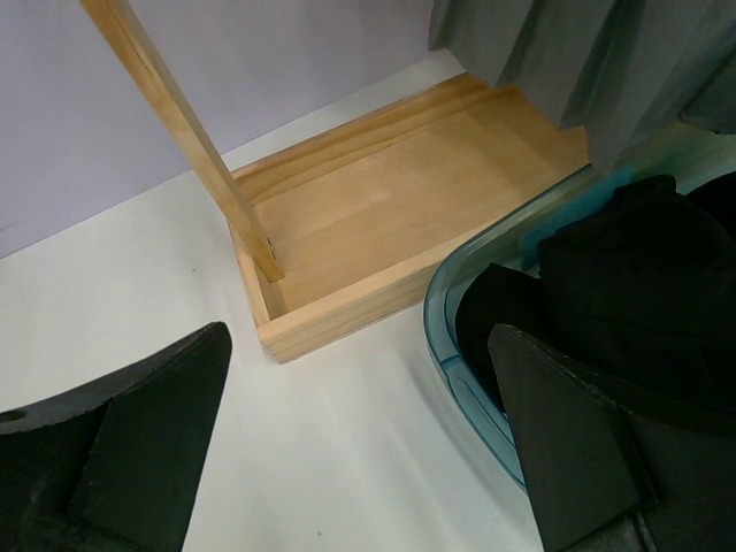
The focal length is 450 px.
Comparing pixel (681, 347) with pixel (320, 253), the object at greater depth is pixel (320, 253).
From where the picture was taken, pixel (671, 299) is about 25.2 cm away.
Relative to the camera, pixel (114, 194) sits at a depth of 60.8 cm.
From where the picture was taken, pixel (234, 113) is about 59.9 cm away.
